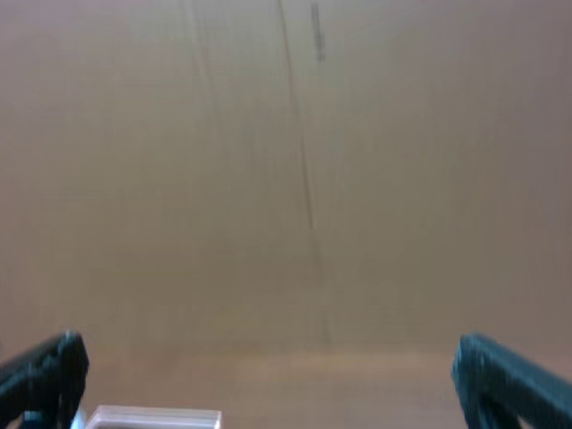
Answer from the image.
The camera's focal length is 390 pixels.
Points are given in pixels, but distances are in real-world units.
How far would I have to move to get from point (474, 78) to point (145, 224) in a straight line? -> That's roughly 603 mm.
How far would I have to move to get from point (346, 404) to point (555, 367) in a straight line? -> That's roughly 337 mm.
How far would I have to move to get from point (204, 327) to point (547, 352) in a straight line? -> That's roughly 618 mm.
